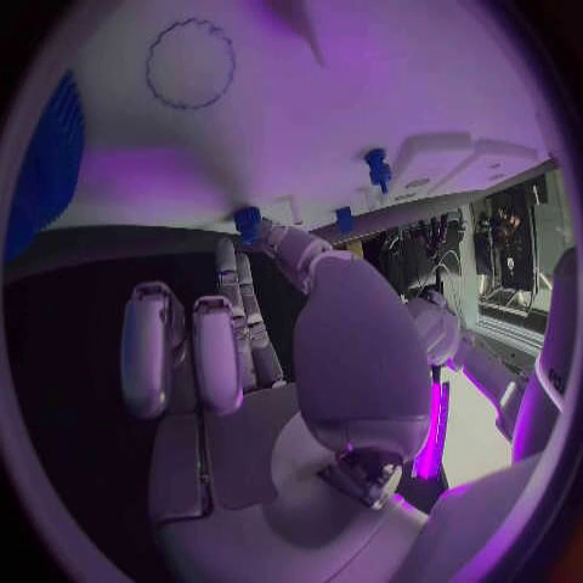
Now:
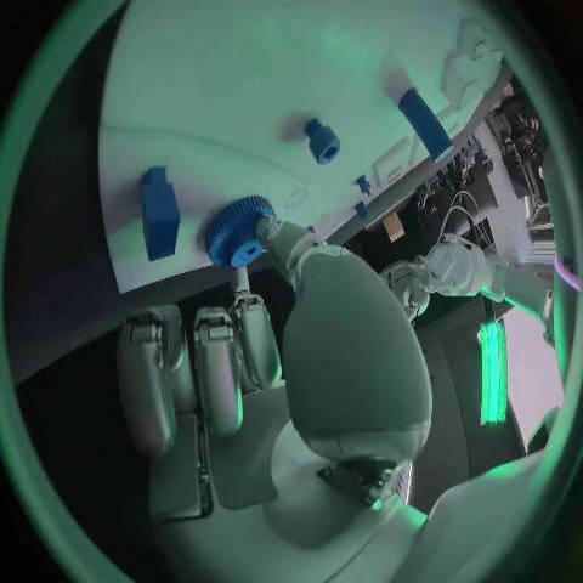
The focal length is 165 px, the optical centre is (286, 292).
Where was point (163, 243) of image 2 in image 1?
moved
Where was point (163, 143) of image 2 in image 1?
moved
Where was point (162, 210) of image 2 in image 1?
moved
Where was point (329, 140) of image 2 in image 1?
moved
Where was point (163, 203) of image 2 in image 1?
moved
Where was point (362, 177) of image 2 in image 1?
[381, 153]
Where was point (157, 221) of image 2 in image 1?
moved
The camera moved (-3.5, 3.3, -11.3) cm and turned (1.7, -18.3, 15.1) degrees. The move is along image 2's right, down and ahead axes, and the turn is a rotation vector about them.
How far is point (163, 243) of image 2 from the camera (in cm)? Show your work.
Match in image 1: it moved, so can't triangulate
Depth ≈ 5.2 cm
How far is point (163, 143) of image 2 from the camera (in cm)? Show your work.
Match in image 1: it moved, so can't triangulate
Depth ≈ 3.9 cm
